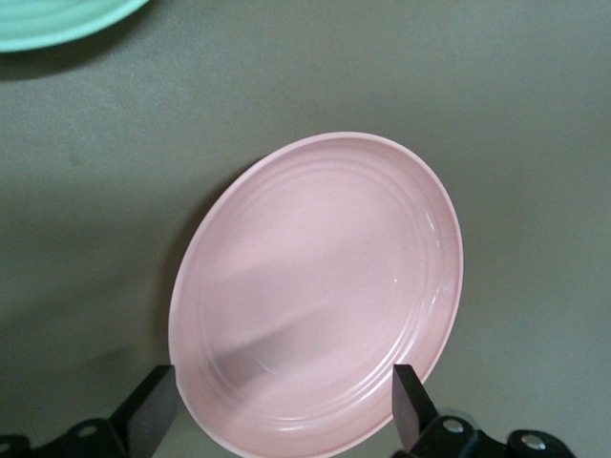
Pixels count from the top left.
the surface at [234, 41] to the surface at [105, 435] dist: 17.5 cm
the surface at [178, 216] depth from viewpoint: 18.7 cm
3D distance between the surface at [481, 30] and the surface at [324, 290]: 22.0 cm
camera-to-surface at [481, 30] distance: 26.6 cm
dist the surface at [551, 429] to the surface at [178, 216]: 49.6 cm
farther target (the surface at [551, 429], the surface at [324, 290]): The surface at [551, 429]
